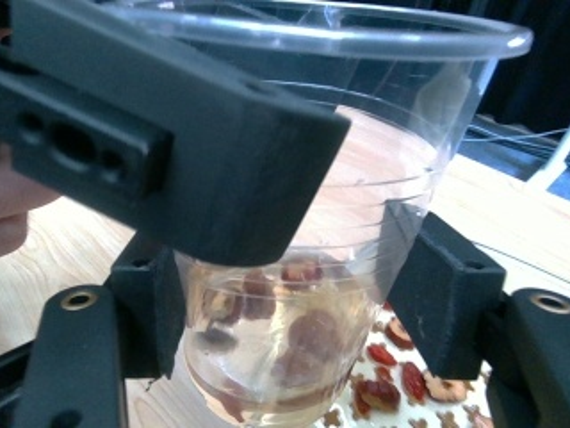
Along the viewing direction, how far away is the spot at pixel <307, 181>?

About 2.0 in.

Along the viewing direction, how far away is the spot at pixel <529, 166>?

About 68.3 in.

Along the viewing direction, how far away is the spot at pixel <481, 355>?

About 3.1 in.

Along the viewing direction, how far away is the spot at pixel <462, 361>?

About 3.2 in.

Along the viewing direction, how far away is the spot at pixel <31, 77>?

About 1.8 in.

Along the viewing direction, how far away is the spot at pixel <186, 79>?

About 1.7 in.

